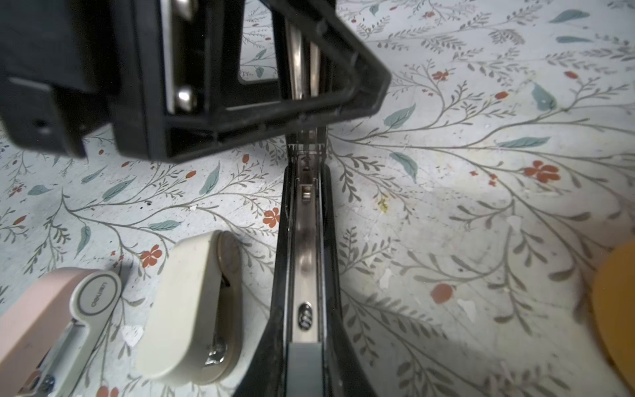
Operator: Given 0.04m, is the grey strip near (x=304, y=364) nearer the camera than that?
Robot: no
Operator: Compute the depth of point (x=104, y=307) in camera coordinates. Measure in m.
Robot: roughly 0.133m
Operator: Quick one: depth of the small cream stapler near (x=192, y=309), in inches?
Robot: roughly 3.6in
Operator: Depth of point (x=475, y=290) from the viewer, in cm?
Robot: roughly 10.5cm
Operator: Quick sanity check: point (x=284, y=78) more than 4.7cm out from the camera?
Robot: yes
